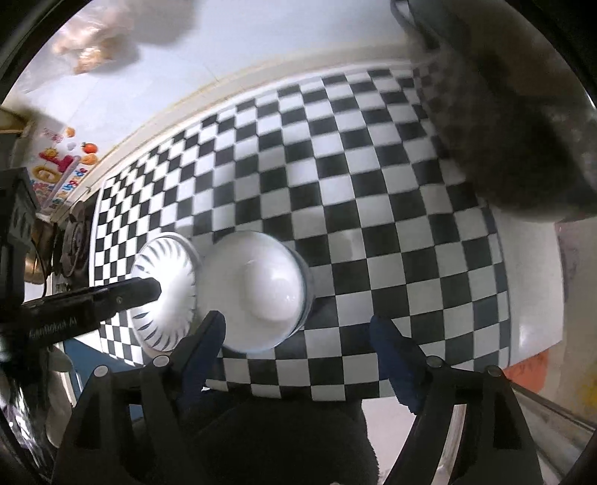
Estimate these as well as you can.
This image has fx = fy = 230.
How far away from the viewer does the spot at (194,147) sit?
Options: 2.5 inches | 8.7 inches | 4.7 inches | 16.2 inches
16.2 inches
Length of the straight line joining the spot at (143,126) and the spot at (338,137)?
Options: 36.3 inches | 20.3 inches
20.3 inches
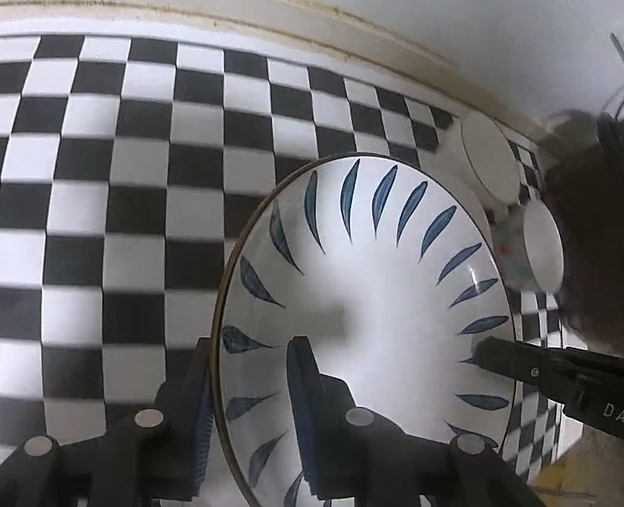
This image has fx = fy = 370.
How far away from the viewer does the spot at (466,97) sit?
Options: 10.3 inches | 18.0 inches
18.0 inches
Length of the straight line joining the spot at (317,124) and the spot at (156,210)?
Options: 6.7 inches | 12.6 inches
6.7 inches
